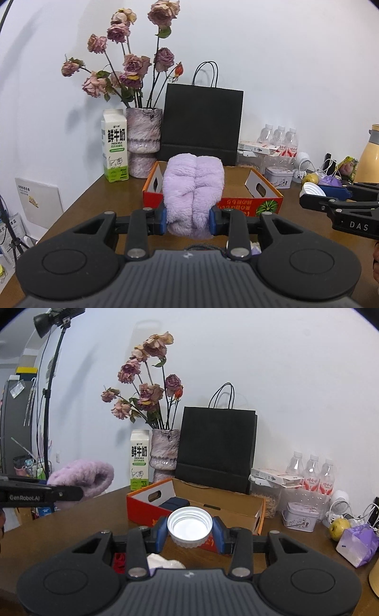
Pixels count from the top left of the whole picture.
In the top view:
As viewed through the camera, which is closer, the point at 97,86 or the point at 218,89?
the point at 97,86

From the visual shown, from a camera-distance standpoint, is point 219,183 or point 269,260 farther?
point 219,183

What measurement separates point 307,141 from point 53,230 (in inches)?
38.37

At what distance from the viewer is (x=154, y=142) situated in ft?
1.882

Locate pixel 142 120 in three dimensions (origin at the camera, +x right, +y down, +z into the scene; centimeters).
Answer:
(-14.6, -11.8, 53.5)

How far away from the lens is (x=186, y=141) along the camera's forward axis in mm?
574

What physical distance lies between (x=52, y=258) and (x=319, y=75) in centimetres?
98.1

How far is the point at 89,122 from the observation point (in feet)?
2.134

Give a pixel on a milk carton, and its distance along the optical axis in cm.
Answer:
(115, 148), 52.4 cm

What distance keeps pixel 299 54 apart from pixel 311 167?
1.704 ft

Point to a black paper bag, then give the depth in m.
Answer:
(201, 123), 0.561 m

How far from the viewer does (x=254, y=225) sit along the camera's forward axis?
3.80 inches

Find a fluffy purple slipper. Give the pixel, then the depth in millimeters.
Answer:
(193, 194), 131 millimeters

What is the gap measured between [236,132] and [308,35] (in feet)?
2.180

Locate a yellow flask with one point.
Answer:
(368,156)

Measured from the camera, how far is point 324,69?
0.592 m

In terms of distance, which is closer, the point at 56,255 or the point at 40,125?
the point at 56,255

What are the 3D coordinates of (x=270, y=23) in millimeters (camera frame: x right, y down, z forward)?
(359, -591, 543)

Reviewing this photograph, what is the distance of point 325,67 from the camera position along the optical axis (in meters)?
0.589

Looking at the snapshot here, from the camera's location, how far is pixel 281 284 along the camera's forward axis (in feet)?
0.127

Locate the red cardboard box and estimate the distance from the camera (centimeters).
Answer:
[251, 205], 37.3 centimeters

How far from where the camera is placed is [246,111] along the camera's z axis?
2.160ft
